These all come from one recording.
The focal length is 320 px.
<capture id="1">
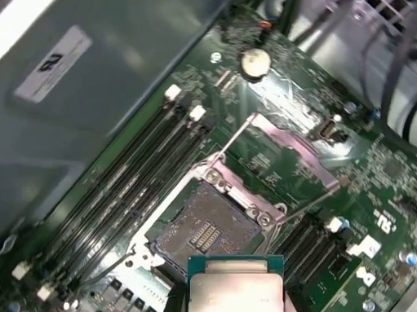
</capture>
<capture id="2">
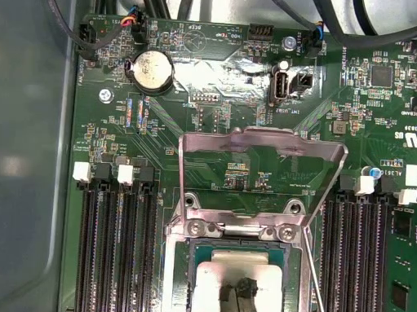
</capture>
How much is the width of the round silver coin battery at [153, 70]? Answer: The width of the round silver coin battery at [153, 70] is 0.023 m.
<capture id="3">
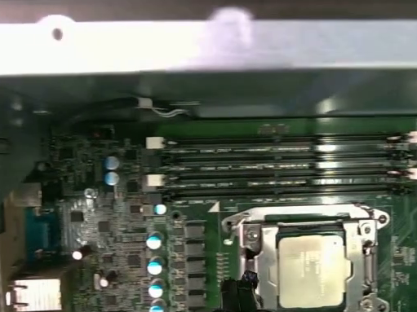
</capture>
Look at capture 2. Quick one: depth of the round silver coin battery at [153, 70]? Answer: The round silver coin battery at [153, 70] lies at roughly 0.165 m from the camera.
